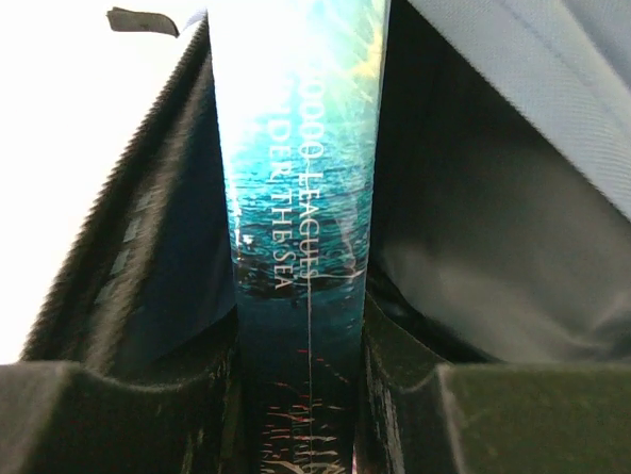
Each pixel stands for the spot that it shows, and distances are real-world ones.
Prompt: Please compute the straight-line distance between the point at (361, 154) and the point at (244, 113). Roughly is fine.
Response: 0.02 m

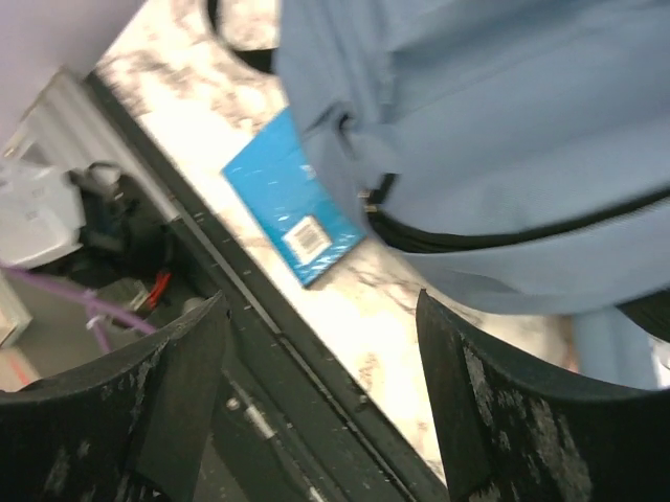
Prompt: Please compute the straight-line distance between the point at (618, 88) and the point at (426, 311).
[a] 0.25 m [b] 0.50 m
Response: a

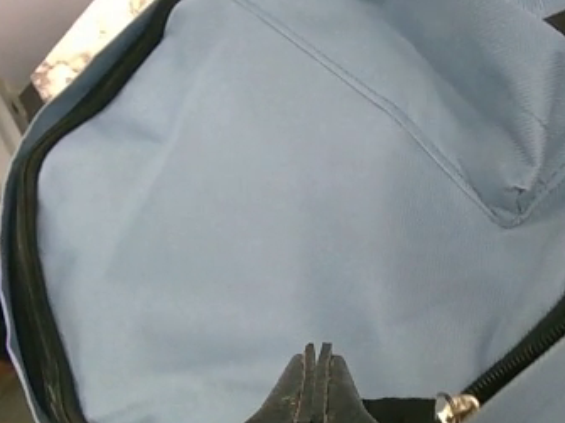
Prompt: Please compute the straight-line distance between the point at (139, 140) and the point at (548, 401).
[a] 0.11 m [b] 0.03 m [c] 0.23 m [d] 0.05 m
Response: c

